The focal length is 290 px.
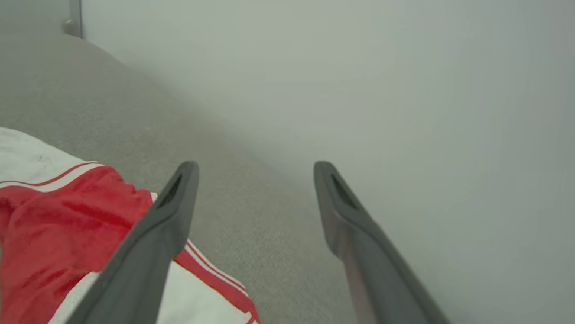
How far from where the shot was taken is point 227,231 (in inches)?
13.15

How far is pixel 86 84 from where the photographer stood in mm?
436

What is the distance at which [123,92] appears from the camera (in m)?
0.46

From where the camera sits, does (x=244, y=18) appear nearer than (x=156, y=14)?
Yes

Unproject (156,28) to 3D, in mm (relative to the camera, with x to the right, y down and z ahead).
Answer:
(-324, -332, 668)

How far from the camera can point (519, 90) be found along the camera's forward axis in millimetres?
398

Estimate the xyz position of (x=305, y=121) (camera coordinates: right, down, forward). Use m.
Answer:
(0.034, -0.080, 0.565)

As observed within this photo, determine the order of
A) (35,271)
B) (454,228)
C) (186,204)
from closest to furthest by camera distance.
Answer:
(186,204) < (35,271) < (454,228)

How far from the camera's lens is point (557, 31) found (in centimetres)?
35.8

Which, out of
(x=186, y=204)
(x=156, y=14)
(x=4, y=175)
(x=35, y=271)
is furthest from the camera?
(x=156, y=14)

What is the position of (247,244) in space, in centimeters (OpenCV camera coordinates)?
(-4.6, 9.6, 33.4)

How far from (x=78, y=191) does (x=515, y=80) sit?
546 mm

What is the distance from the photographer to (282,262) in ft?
1.10

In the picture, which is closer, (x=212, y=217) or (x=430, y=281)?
(x=212, y=217)

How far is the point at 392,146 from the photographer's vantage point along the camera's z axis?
0.51m

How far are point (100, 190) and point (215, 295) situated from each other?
0.17 m

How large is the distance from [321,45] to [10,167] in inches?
18.51

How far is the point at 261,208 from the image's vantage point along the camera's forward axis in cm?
39.0

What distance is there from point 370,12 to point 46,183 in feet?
1.59

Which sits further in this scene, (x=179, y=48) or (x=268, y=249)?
(x=179, y=48)

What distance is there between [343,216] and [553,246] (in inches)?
20.87

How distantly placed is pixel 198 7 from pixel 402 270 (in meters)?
0.66

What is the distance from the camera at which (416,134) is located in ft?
1.58
